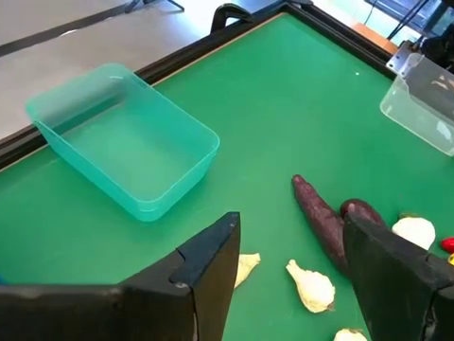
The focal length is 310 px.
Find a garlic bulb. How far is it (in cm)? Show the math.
Position in the image: (314, 285)
Endpoints: (298, 290), (327, 276)
Apparent span = √((327 − 298)² + (290 − 276)²) = 32 px
Actual span ≈ 3.6 cm
Distance from the camera = focal length × actual span / apparent span = 310 × 3.6 / 32 = 34.9 cm
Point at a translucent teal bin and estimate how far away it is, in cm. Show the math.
Position in the image: (138, 146)
Endpoints: (85, 176), (155, 90)
Apparent span = √((155 − 85)² + (176 − 90)²) = 111 px
Actual span ≈ 13.4 cm
Distance from the camera = focal length × actual span / apparent span = 310 × 13.4 / 111 = 37.4 cm
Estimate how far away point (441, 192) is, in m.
0.527
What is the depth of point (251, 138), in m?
0.469
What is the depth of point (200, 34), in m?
1.927
